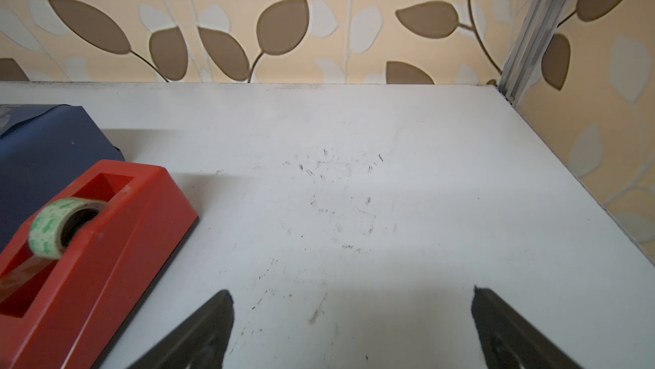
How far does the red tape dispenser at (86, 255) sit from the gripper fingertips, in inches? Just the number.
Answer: 6.7
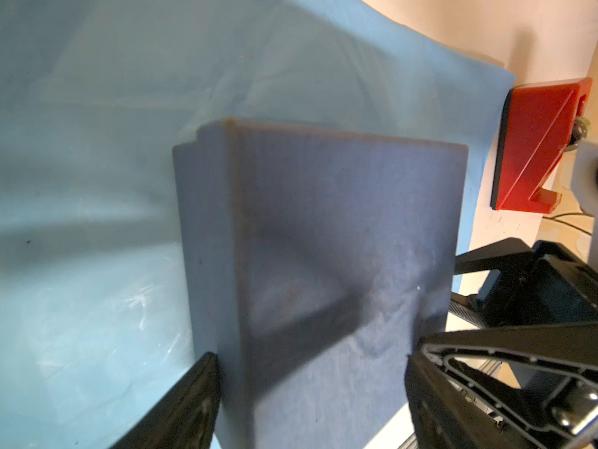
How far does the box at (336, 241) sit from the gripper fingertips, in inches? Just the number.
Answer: 1.8
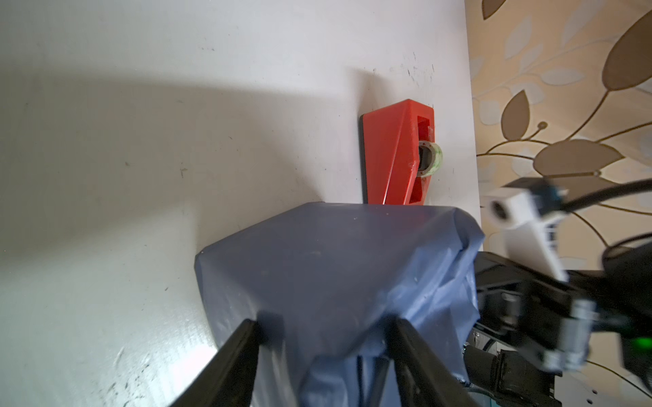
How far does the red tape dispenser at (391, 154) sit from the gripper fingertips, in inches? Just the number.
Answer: 7.7
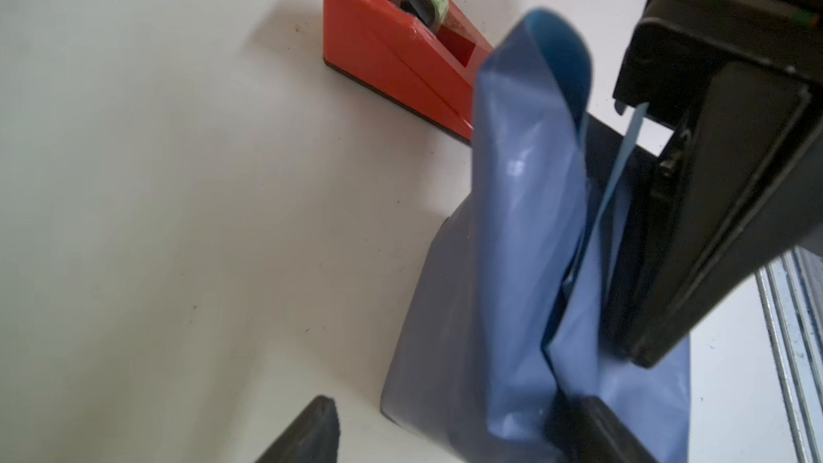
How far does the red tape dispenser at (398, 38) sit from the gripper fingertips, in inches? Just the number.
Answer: 8.5
